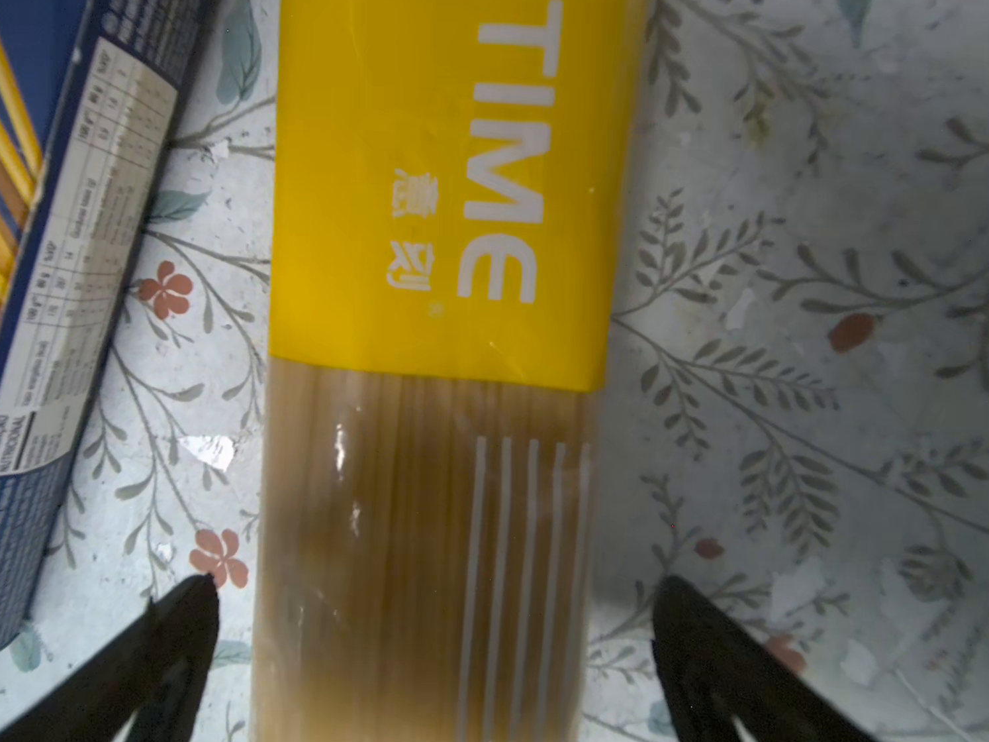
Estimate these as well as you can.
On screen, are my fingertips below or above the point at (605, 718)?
Above.
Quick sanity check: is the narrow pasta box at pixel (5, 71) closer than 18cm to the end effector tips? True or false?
True.
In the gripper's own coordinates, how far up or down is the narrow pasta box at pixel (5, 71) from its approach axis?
9.4cm up.
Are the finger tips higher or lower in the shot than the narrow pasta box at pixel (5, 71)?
Lower.
